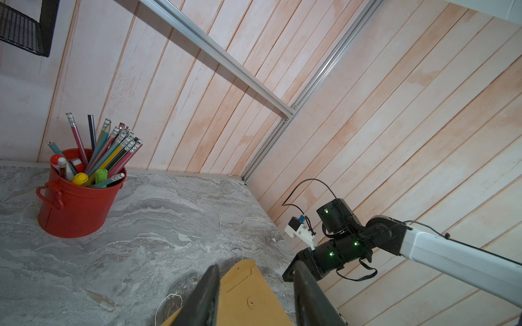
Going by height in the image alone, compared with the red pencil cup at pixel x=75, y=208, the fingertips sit lower.
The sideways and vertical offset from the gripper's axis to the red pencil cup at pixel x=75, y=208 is 28.3 cm left and 9.5 cm down.
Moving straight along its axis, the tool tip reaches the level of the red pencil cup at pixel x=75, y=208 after 16.5 cm.
